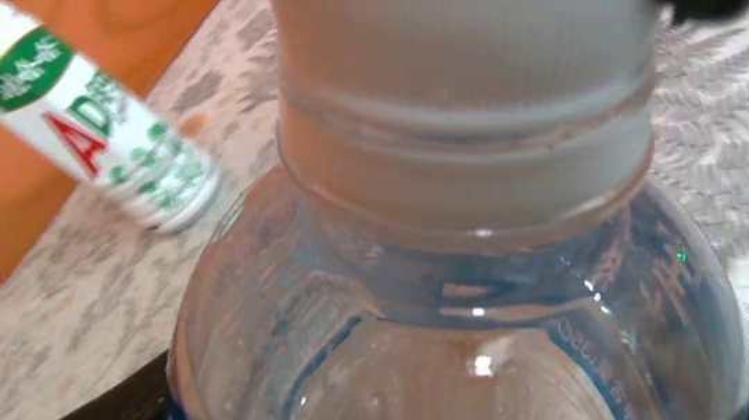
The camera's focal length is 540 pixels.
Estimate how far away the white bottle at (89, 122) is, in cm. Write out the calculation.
Actual size ≈ 5.8 cm
Endpoints: (58, 164), (119, 84)
Size in the image = √((119 - 58)² + (164 - 84)²) = 101 px
Depth = focal length × actual size / size in the image = 540 × 5.8 / 101 = 31.0 cm
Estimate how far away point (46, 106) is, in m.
0.300
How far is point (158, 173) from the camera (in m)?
0.349
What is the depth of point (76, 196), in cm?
49.4
